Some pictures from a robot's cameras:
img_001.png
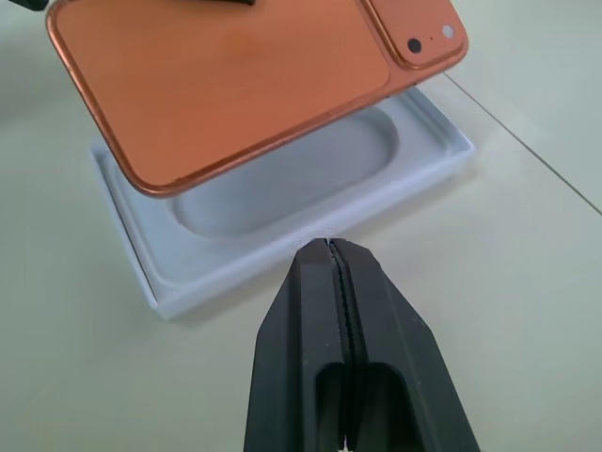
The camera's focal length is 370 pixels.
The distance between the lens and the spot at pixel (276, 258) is 18.4 cm.
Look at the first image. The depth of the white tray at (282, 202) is 20.0 cm.
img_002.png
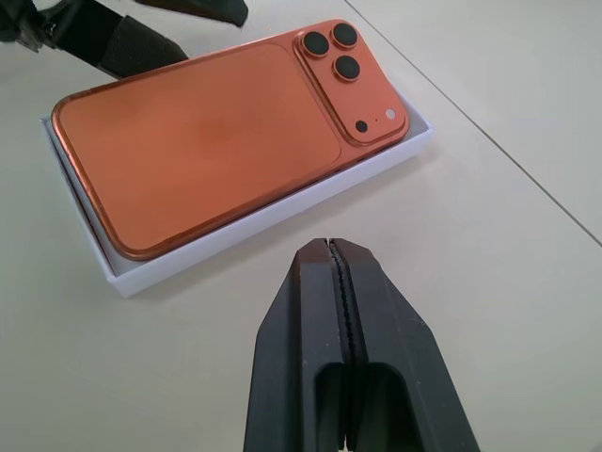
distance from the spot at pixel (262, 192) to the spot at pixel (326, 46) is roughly 8.8 cm
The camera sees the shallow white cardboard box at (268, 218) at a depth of 17.9 cm.
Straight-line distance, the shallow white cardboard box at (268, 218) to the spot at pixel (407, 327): 12.0 cm.
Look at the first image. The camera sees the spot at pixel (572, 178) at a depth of 22.5 cm.
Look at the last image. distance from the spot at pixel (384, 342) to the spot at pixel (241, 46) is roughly 16.5 cm
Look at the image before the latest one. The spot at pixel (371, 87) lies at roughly 15.5 cm from the camera.
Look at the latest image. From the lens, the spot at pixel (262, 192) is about 16.4 cm away.
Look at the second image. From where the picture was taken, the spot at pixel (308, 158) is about 17.5 cm away.
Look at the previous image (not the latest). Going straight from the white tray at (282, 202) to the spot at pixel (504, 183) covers 13.3 cm.
